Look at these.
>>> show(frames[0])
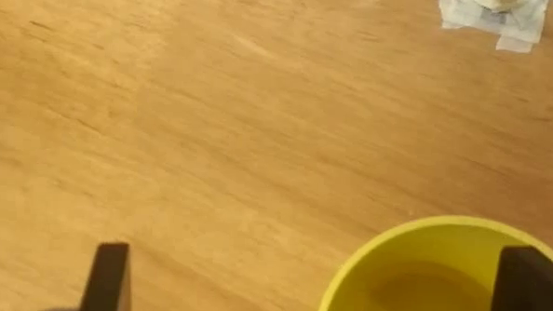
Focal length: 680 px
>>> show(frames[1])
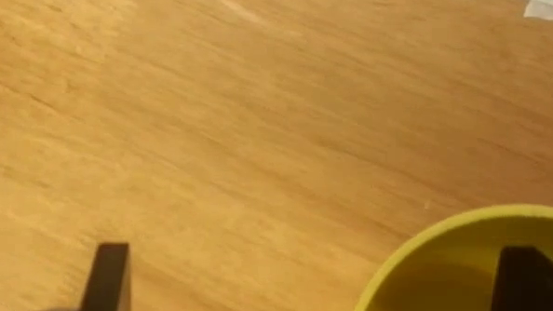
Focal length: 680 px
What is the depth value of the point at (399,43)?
About 25.0 cm from the camera.
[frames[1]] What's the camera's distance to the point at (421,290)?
Depth: 23.2 cm.
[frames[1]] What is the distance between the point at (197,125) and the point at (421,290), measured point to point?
~9.5 cm
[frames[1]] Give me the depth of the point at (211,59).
That's 25.0 cm.
